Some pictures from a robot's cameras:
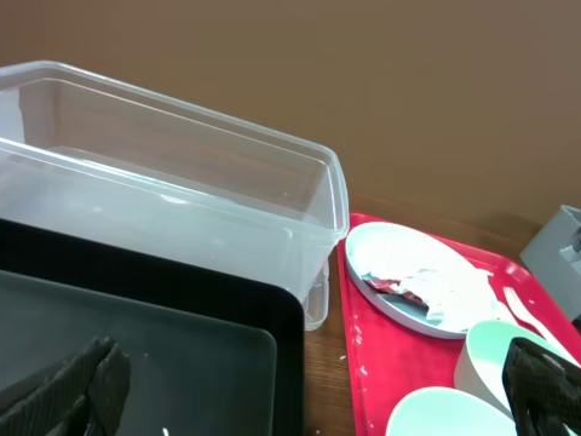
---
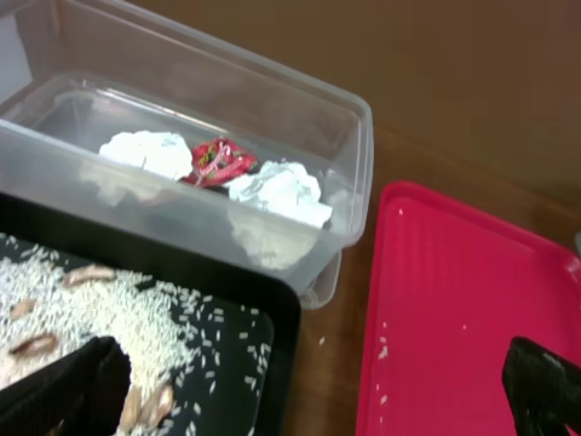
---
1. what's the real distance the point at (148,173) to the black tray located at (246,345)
14.6 cm
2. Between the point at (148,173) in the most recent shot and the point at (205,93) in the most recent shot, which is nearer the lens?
the point at (148,173) in the most recent shot
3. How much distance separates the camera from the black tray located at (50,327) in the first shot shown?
26.9 cm
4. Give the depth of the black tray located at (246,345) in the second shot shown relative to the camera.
30.1 cm
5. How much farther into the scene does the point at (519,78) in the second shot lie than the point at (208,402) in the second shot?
19.6 cm
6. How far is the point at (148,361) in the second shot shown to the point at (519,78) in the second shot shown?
50.7 cm
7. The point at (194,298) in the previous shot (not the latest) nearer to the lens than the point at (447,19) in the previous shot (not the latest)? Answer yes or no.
yes
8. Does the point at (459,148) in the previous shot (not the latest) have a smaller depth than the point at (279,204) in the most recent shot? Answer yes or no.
no
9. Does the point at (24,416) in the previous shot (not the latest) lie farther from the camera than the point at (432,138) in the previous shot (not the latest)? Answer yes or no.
no
